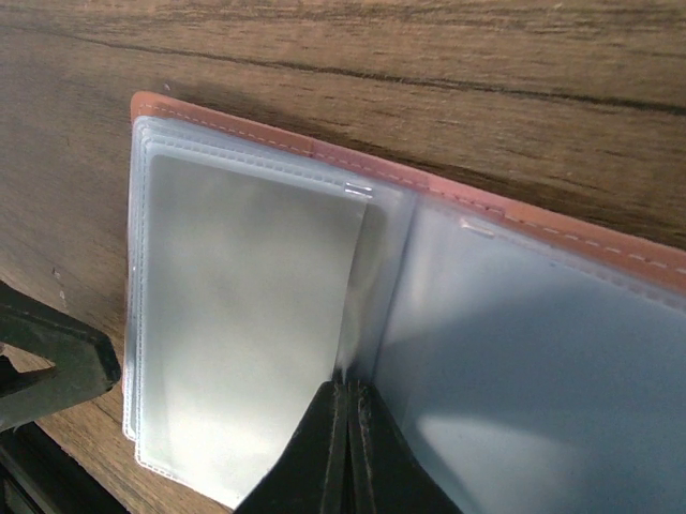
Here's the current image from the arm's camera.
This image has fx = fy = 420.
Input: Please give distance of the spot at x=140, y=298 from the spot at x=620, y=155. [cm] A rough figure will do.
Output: 12 centimetres.
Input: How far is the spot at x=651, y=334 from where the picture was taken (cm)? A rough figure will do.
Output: 6 centimetres.
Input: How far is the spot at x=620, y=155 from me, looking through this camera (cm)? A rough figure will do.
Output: 6 centimetres.
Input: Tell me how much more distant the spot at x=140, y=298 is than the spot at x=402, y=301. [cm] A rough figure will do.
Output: 3 centimetres.
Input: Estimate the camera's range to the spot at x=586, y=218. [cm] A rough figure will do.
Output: 7 centimetres.
